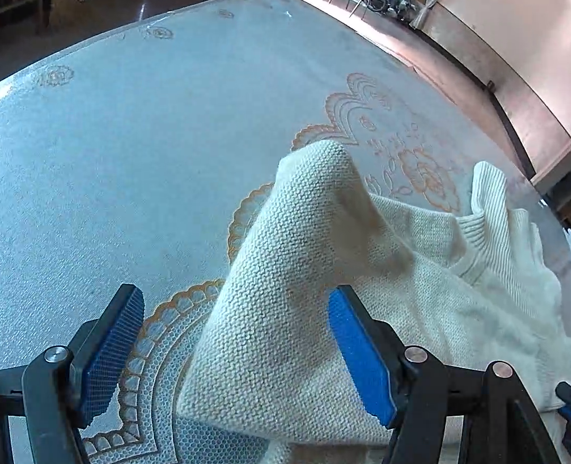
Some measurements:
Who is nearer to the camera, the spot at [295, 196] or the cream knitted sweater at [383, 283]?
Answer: The spot at [295, 196].
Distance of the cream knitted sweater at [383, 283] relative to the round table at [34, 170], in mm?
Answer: ~205 millimeters.
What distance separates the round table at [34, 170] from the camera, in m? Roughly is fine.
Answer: ~0.13 meters.
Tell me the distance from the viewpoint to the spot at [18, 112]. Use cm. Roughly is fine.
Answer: ~14 centimeters.
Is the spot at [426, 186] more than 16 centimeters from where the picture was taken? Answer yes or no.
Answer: Yes.
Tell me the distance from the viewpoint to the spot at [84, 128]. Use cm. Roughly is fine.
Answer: ~16 centimeters.
